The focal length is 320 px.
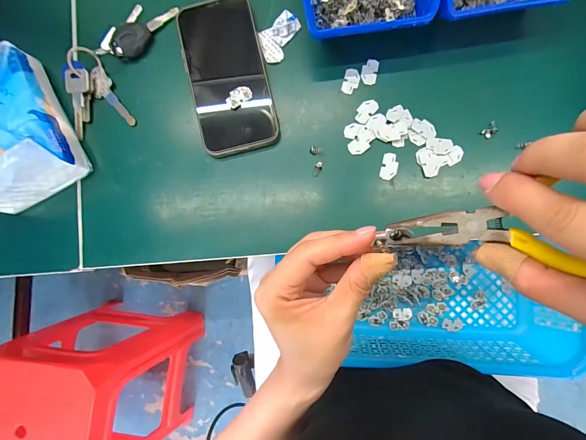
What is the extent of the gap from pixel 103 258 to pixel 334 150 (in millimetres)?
266

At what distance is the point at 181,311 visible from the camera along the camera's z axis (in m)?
1.045

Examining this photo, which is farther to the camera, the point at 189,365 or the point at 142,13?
the point at 189,365

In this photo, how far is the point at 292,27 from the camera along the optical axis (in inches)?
13.46

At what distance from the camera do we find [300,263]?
185 mm

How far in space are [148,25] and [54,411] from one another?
0.686m

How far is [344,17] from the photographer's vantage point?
0.315 m

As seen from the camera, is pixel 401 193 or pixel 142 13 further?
pixel 142 13

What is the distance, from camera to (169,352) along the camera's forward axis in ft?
2.775

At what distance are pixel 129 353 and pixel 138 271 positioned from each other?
0.184 m

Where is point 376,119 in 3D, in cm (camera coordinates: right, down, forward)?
(8.6, -10.0, 32.3)

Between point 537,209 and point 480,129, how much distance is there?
227 mm

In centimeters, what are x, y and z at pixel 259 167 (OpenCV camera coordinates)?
(-3.3, -5.2, 33.1)

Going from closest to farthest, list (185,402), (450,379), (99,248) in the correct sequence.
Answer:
(450,379), (99,248), (185,402)

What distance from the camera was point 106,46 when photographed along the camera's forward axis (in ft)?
1.175

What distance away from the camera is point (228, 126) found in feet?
1.089

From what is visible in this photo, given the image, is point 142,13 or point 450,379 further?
point 142,13

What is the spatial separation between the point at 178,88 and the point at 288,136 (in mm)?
127

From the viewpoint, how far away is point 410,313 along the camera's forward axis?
0.418 meters

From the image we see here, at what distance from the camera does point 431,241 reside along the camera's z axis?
166 mm

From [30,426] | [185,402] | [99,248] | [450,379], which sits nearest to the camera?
[450,379]

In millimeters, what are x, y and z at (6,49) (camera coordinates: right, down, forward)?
(-273, -161, 327)

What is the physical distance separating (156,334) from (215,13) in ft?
2.519
